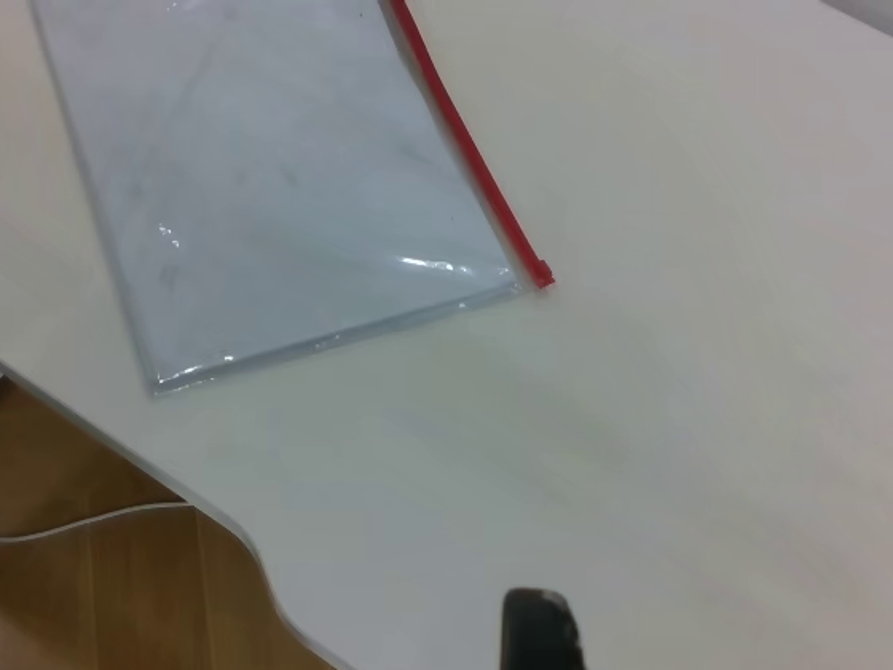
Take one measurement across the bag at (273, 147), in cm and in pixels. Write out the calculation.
Actual size ~ 23.1 cm
Edge pixels: (91, 202), (447, 95)
Size in pixels = sqrt((447 - 91)**2 + (202 - 95)**2) = 372 px
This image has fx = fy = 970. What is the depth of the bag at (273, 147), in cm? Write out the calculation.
Depth = focal length * actual size / size in pixels = 970 * 23.1 / 372 = 60.2 cm
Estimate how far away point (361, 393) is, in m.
0.520
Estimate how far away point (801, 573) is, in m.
0.495
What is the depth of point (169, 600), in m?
1.252
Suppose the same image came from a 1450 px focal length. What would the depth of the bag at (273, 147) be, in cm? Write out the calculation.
Depth = focal length * actual size / size in pixels = 1450 * 23.1 / 372 = 90.0 cm
